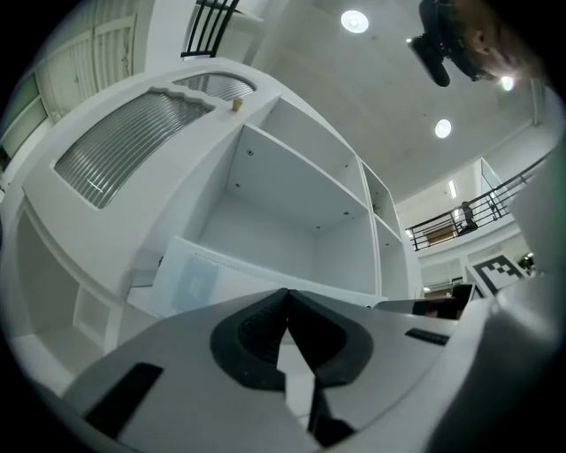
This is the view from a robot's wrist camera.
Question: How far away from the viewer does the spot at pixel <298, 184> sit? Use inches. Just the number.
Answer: 13

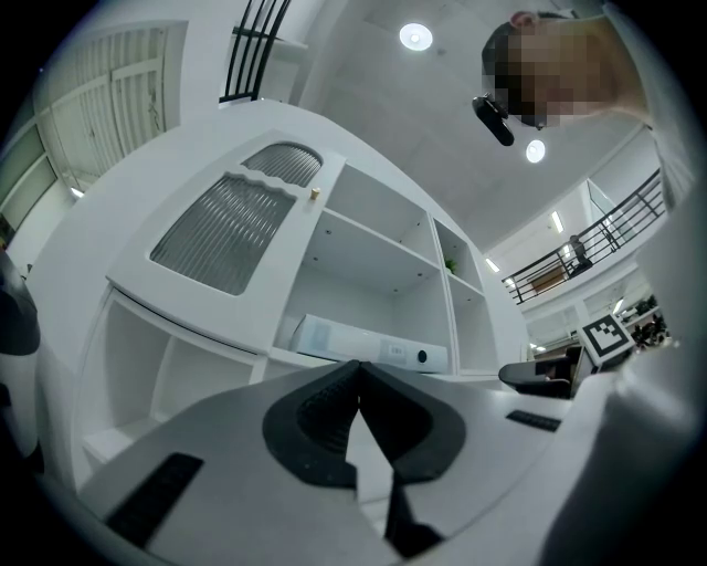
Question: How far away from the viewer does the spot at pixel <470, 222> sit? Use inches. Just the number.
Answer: 134

